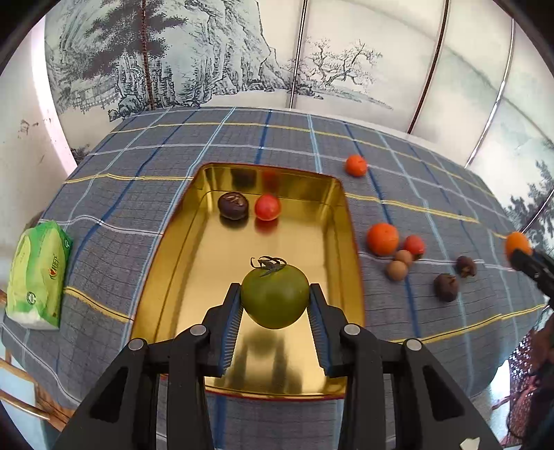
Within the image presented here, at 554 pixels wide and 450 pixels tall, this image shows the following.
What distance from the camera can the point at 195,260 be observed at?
0.219 m

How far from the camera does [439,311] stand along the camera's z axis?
7.81 inches

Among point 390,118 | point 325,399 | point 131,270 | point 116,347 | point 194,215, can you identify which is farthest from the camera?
point 390,118

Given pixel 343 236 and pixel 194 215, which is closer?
pixel 343 236

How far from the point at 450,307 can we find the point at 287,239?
244mm

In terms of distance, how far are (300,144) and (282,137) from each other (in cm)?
4.4

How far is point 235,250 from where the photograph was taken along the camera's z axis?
0.232 m

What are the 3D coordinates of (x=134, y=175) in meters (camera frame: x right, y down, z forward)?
(-0.245, -0.104, 0.301)

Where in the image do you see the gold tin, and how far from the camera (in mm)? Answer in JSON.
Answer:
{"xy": [173, 263], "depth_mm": 202}

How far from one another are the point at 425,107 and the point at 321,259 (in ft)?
2.727

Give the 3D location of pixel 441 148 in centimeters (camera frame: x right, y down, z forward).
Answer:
(65.3, -34.0, 59.5)

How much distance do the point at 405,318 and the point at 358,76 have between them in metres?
0.737

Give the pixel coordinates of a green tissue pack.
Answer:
[38,273]

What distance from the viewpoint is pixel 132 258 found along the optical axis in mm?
209

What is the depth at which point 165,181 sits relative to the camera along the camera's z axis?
0.294 metres

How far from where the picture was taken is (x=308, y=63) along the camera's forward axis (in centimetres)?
52.0

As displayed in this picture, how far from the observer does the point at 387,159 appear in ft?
1.353

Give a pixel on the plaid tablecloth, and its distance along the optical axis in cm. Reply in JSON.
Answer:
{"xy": [242, 138], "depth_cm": 39.2}

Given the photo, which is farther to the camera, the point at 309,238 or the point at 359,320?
the point at 309,238

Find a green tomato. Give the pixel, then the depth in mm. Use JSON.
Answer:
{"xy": [275, 299], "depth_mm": 100}

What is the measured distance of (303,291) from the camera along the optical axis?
0.107 meters
